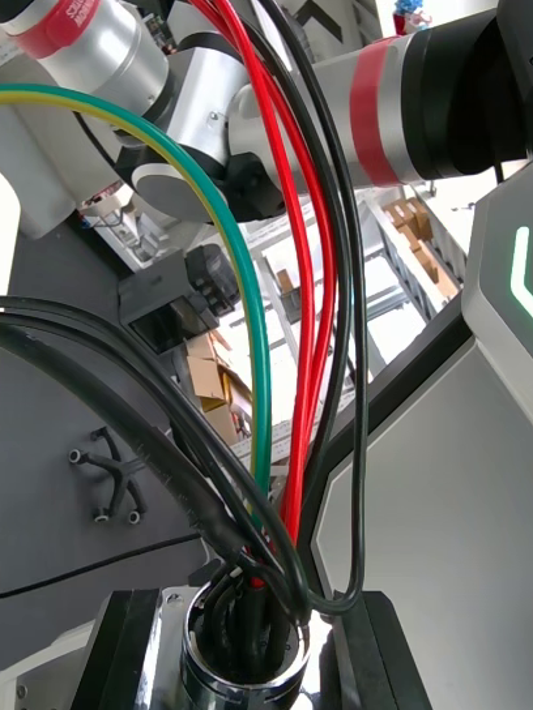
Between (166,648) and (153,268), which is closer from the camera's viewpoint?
(166,648)

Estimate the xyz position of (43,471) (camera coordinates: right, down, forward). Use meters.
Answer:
(-0.697, 0.367, 1.577)

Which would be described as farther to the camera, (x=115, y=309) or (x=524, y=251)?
(x=115, y=309)

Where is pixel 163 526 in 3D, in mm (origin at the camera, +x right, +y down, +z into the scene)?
(-428, 720, 2106)

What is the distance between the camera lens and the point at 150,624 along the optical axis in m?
0.09

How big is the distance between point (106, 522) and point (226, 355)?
1.59 meters

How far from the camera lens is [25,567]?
1.34 meters

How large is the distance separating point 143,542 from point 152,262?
60.32 inches

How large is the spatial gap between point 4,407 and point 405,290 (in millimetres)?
2803

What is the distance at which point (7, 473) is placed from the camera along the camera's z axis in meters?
1.44

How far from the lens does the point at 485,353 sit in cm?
16.8

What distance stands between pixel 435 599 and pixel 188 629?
0.10 meters

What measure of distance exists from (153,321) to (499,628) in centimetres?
268.6

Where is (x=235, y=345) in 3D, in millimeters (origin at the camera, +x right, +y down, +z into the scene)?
(-201, -61, 3366)

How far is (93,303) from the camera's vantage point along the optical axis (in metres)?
2.39

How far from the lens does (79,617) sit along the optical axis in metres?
1.46

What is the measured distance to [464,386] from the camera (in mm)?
169

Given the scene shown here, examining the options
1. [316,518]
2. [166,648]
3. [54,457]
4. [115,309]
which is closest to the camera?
[166,648]

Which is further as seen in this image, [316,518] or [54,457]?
[54,457]

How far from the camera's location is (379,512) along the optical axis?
172 mm

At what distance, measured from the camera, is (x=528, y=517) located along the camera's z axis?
0.14 meters

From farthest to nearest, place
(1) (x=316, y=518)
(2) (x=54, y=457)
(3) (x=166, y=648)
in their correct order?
1. (2) (x=54, y=457)
2. (1) (x=316, y=518)
3. (3) (x=166, y=648)

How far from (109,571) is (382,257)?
116.36 inches
